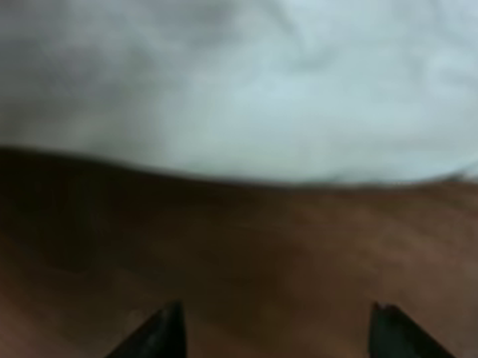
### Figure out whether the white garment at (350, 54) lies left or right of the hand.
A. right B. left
A

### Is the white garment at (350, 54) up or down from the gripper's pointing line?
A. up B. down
A

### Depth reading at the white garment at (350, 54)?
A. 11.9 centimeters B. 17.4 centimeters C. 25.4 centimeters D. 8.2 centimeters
A

